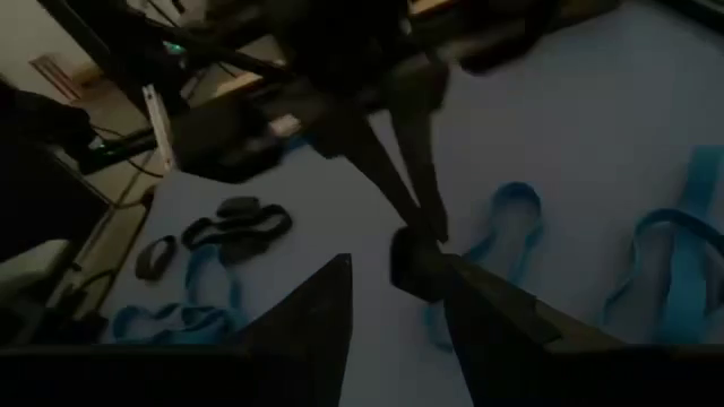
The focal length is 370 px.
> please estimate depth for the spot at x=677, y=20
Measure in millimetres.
The spot at x=677, y=20 sits about 399 mm away.
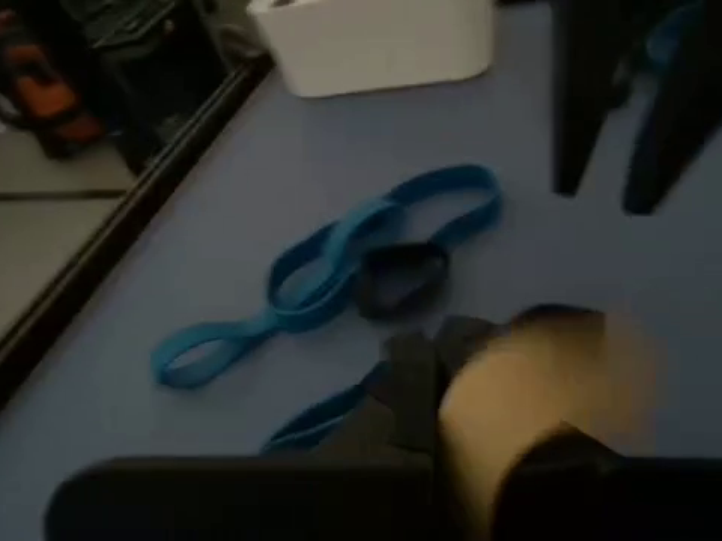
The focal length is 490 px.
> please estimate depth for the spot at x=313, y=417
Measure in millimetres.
The spot at x=313, y=417 sits about 210 mm away.
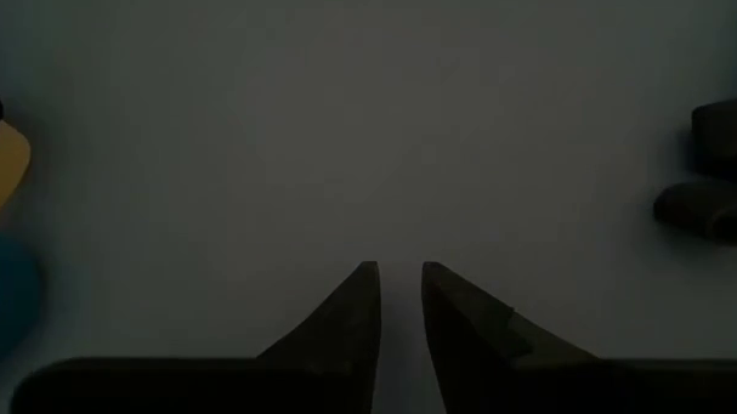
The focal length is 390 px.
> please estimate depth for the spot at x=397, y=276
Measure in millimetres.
The spot at x=397, y=276 sits about 122 mm away.
